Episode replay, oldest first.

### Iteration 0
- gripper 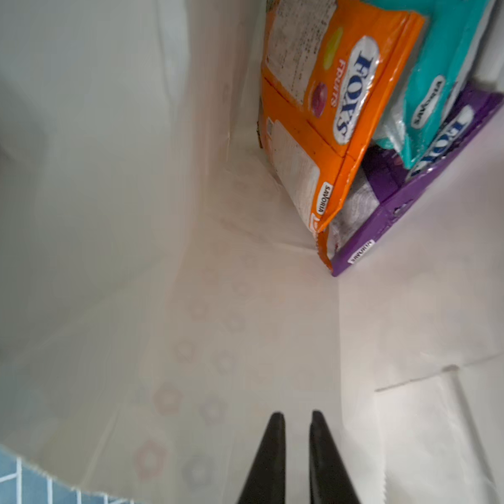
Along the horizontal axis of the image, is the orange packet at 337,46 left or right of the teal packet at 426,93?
Left.
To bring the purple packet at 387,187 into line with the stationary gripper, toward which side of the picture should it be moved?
Left.

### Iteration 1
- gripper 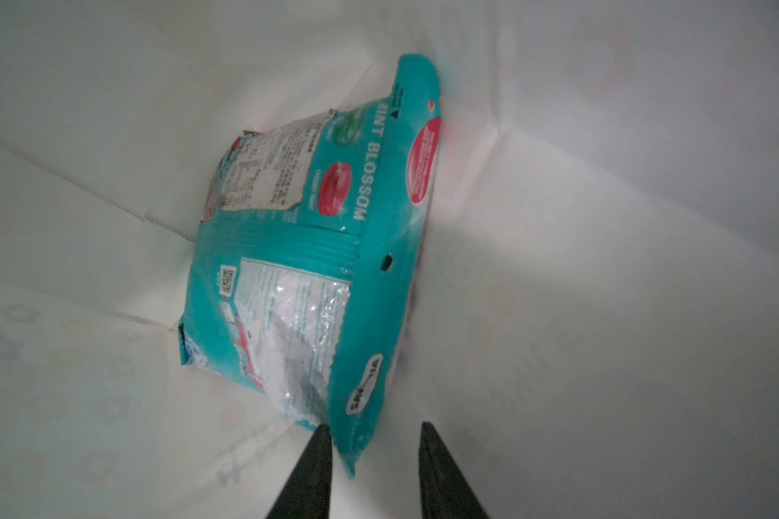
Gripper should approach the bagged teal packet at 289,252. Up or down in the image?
Up.
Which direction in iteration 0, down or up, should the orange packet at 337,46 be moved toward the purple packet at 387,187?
Down.
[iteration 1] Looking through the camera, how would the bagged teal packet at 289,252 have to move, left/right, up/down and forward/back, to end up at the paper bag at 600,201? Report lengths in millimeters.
115 millimeters right, 18 millimeters up and 2 millimeters back.
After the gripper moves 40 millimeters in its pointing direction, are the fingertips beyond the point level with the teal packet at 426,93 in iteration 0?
No.
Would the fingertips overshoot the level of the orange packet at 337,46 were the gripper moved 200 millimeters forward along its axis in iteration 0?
Yes.
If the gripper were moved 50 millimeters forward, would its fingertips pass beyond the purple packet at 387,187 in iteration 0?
No.
